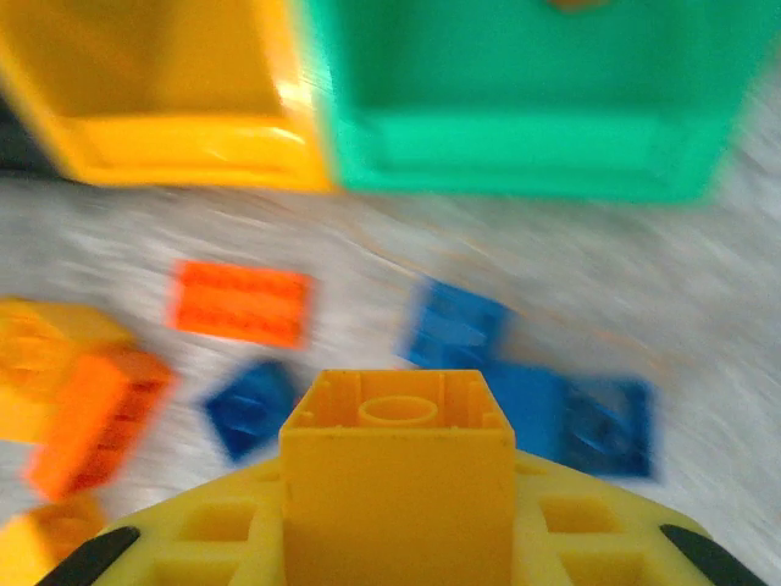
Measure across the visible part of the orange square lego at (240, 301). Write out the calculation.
True size: about 3.1 cm
Edge pixels: (235, 338), (246, 267)
Size in pixels = sqrt((246 - 235)^2 + (338 - 267)^2) = 72 px
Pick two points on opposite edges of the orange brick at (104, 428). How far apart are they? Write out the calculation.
True size: about 3.8 cm
Edge pixels: (58, 402), (132, 445)
Size in pixels = sqrt((132 - 58)^2 + (445 - 402)^2) = 86 px
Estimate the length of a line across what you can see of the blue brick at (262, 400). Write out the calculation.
True size: about 3.4 cm
Edge pixels: (217, 431), (290, 382)
Size in pixels = sqrt((290 - 217)^2 + (431 - 382)^2) = 88 px
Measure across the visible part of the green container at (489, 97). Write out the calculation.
True size: about 11.7 cm
Edge pixels: (321, 101), (740, 101)
Size in pixels = 740 - 321 = 419 px
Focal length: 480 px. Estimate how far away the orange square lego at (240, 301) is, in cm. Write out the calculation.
Depth = focal length * true size / size in pixels = 480 * 3.1 / 72 = 20.7 cm
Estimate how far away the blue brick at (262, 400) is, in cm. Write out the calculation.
Depth = focal length * true size / size in pixels = 480 * 3.4 / 88 = 18.5 cm
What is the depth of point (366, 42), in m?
0.159
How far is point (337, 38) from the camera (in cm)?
13.5
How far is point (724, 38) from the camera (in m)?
0.138
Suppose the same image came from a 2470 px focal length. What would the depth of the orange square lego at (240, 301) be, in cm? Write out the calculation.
Depth = focal length * true size / size in pixels = 2470 * 3.1 / 72 = 106.3 cm
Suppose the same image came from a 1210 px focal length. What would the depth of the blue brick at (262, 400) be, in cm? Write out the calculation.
Depth = focal length * true size / size in pixels = 1210 * 3.4 / 88 = 46.8 cm
